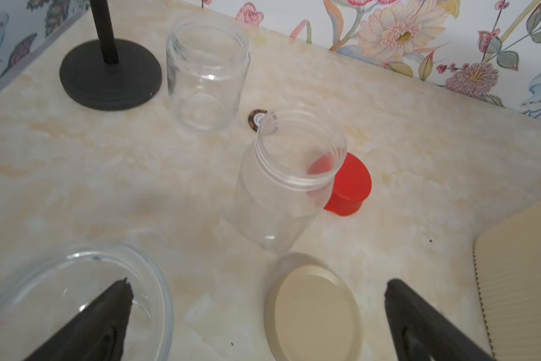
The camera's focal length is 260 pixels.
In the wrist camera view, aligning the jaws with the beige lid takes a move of 2 inches right and 5 inches down.
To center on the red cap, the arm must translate right.
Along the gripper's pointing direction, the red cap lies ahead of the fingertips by 7 inches.
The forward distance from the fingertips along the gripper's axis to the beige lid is 3 inches.
